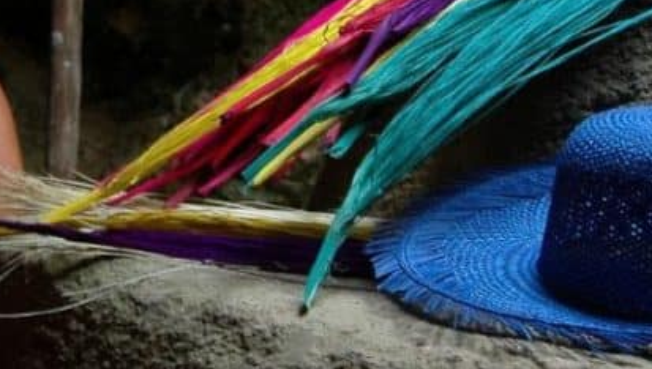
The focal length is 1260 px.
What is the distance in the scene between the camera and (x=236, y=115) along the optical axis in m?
1.31

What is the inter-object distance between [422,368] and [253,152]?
40 centimetres

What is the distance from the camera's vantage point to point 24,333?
1.25 m

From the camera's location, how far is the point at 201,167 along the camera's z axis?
1.30 m

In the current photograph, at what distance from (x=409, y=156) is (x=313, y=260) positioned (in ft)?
0.45

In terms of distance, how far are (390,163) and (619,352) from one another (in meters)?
0.31

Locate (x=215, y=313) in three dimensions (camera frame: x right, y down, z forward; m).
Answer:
(-0.10, 0.11, 1.11)

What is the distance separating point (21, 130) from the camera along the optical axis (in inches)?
127

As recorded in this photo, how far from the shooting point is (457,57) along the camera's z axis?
126 centimetres

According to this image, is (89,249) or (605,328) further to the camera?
(89,249)

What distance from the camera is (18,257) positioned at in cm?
129

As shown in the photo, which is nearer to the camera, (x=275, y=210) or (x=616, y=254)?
(x=616, y=254)

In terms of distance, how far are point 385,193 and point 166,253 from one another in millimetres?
270

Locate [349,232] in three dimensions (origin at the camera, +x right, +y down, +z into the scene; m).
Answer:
(0.02, 0.05, 1.26)

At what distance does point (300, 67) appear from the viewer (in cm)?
132

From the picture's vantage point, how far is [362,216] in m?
1.35

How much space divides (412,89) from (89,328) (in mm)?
401

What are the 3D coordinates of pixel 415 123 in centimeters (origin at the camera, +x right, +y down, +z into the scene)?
(8, -6, 122)

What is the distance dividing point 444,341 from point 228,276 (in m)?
0.26

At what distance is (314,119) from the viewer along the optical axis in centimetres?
123

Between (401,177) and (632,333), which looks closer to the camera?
(632,333)
